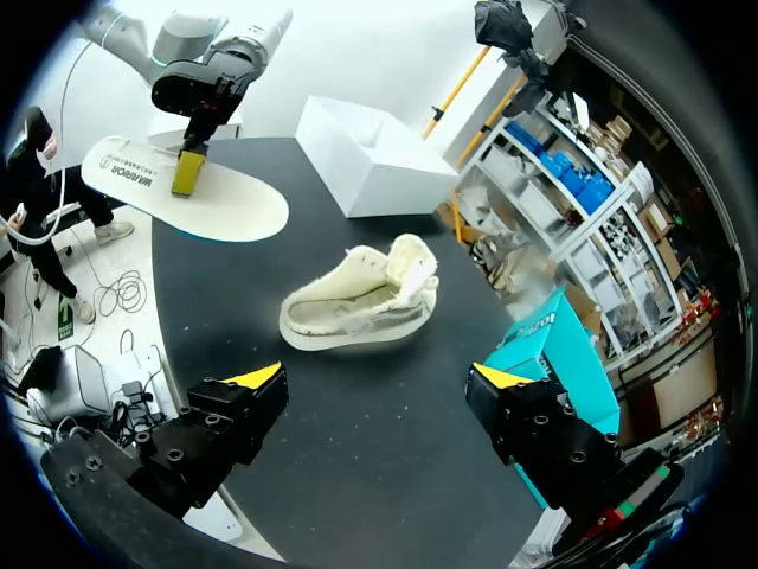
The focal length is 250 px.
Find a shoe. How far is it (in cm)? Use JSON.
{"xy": [391, 281], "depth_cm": 37.5}
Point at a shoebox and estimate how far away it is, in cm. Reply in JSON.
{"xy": [374, 165], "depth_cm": 41.9}
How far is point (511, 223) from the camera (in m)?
2.162
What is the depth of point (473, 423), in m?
0.360
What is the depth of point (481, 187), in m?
2.312
